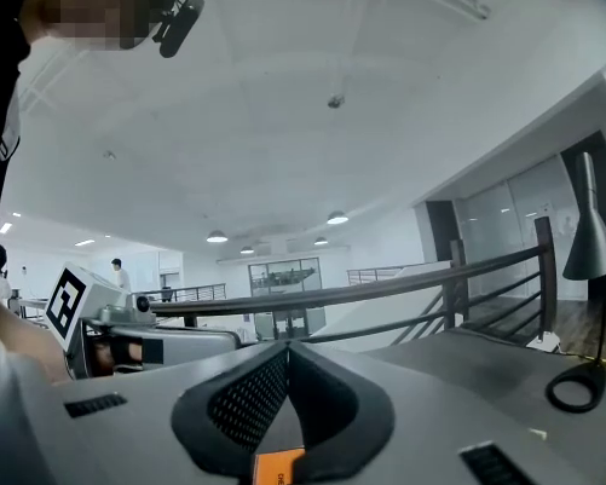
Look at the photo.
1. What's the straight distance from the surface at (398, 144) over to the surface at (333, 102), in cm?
roughly 226.0 cm
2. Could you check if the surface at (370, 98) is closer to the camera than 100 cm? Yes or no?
No.
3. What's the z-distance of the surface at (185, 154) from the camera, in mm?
Maybe 3084 mm.
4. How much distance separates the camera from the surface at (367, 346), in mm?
I'd estimate 2213 mm.
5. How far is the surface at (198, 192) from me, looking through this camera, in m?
4.485 m or so.
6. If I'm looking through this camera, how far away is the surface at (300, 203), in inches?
Depth: 237.9 in.
